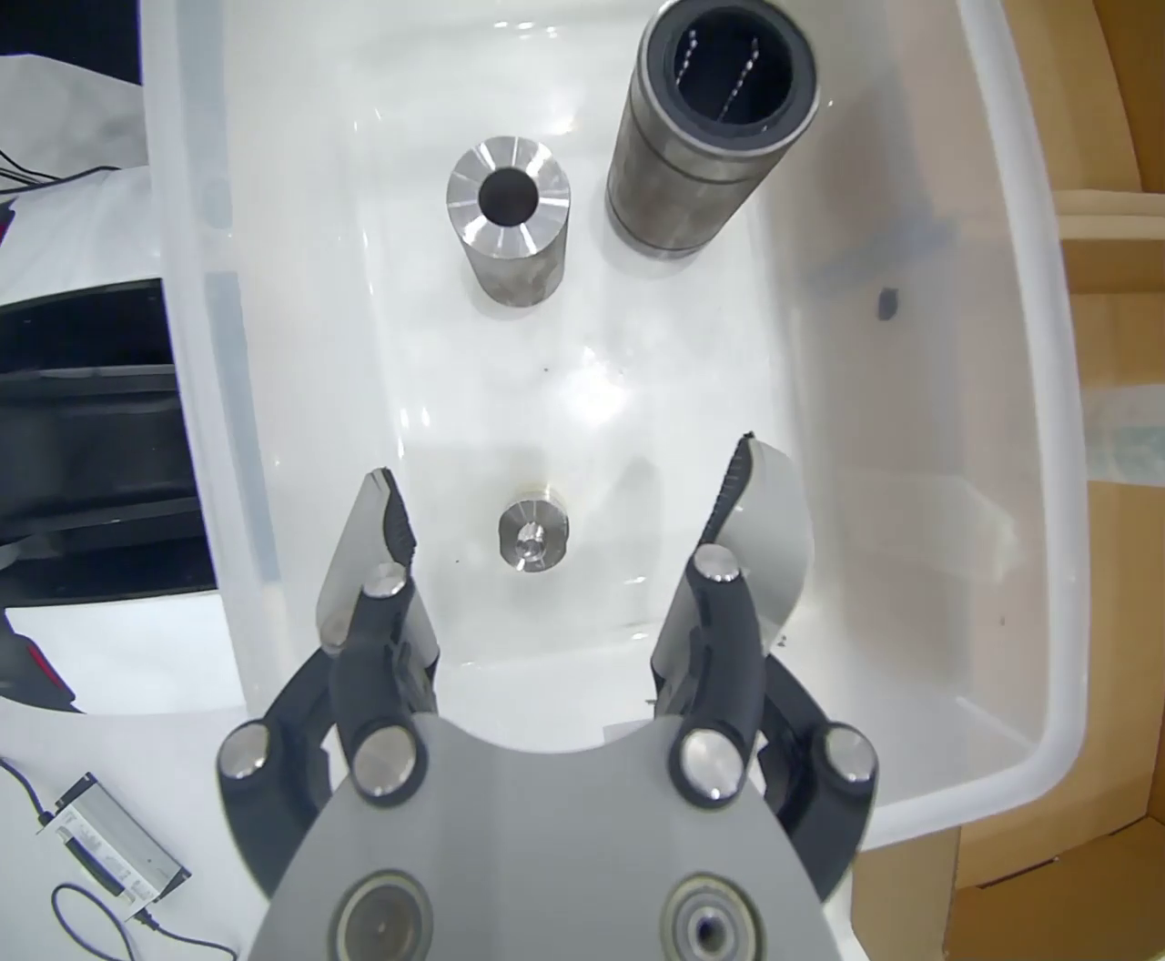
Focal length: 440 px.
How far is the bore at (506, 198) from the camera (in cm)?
13.4
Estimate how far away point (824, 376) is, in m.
0.166
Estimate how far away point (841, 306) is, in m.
0.150
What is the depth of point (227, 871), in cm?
47.1
